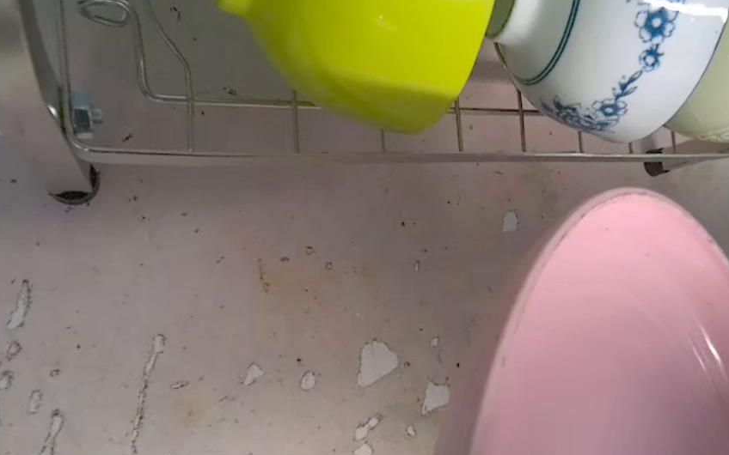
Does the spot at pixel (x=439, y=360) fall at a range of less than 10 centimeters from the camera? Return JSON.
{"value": false}
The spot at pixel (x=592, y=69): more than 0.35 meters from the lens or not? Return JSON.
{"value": false}
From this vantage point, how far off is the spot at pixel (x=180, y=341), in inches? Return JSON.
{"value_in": 9.7}
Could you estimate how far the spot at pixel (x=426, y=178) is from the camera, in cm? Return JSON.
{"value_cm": 28.8}
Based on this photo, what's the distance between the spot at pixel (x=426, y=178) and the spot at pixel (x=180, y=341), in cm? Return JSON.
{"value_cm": 12.7}
